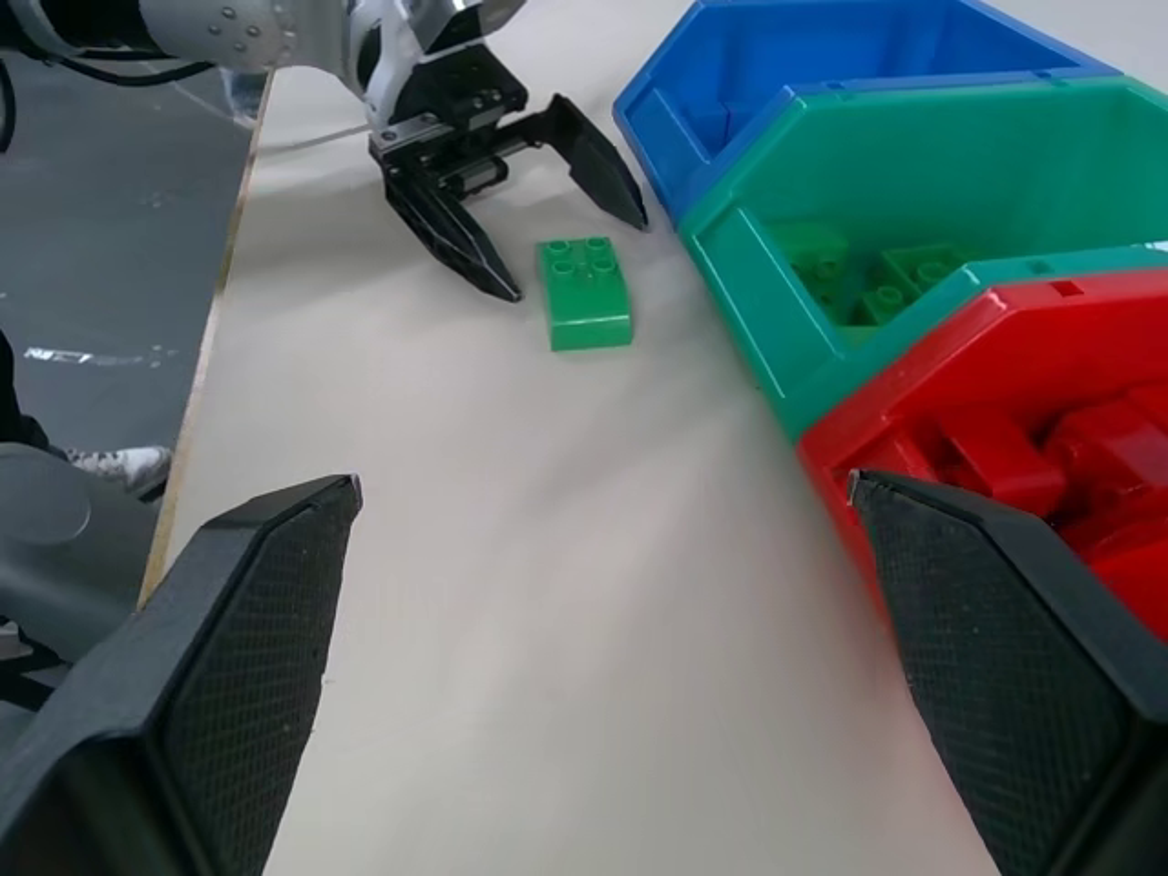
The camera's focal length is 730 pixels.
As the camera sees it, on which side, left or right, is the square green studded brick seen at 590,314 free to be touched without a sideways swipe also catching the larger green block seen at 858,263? left
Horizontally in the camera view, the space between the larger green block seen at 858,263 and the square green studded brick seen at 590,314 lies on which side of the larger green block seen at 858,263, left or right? left
